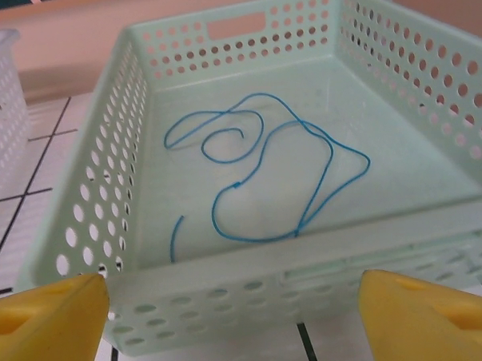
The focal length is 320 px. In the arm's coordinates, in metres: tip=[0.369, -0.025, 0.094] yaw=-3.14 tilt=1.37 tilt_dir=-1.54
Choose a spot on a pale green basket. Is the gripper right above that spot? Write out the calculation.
Pale green basket: at (234, 269)
Spot straight below the gripper: below the picture
Offset right in the picture ~ -0.001 m
Offset up in the picture ~ 0.012 m
Picture right, in the arm's axes = (cos(yaw), sin(yaw)) = (cos(-3.14), sin(-3.14)) = (-1.000, -0.002)
Picture up, in the arm's axes = (-sin(yaw), cos(yaw)) = (0.002, -1.000)
Move = offset right * picture right + offset up * picture up = -0.001 * (-1.000, -0.002) + 0.012 * (0.002, -1.000) = (0.001, -0.012) m
Target = tip + move = (0.369, -0.025) + (0.001, -0.012) = (0.370, -0.037) m
Length of the move = sqrt(0.001**2 + (-0.012)**2) = 0.012 m
Lined up (within 0.02 m)? 0.012 < 0.02, so yes
